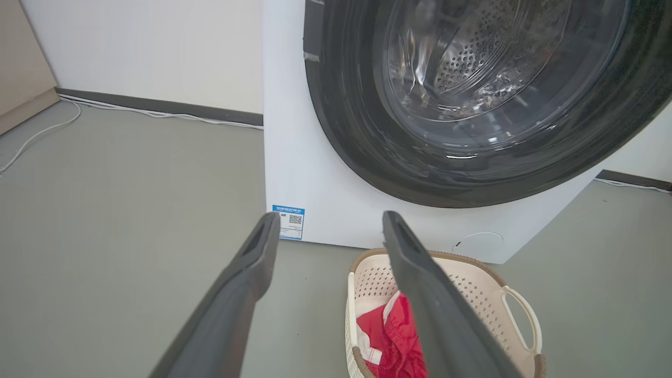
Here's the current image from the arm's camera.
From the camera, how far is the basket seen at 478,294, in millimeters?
roughly 495 mm
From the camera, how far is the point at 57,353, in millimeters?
roughly 393 mm
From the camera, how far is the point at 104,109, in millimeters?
roughly 954 mm
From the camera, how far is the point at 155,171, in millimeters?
roughly 743 mm
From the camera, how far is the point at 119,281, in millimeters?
roughly 500 mm
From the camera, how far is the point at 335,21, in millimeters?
roughly 305 mm
